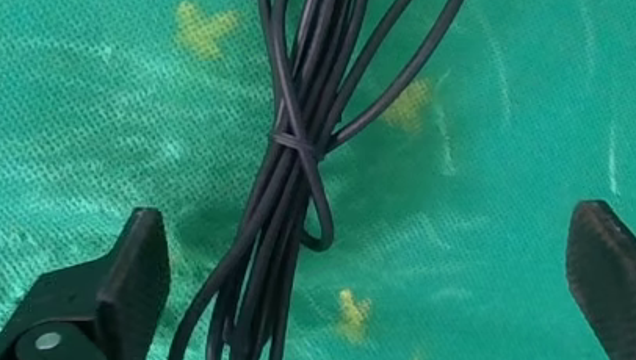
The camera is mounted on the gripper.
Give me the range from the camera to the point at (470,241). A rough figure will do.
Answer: Depth: 197 millimetres.
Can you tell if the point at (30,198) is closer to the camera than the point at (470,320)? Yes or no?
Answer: Yes.
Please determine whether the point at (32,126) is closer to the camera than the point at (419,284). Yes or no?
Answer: Yes.
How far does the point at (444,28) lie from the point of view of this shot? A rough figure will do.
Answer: Its depth is about 178 millimetres.
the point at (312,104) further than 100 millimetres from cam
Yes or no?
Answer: Yes.
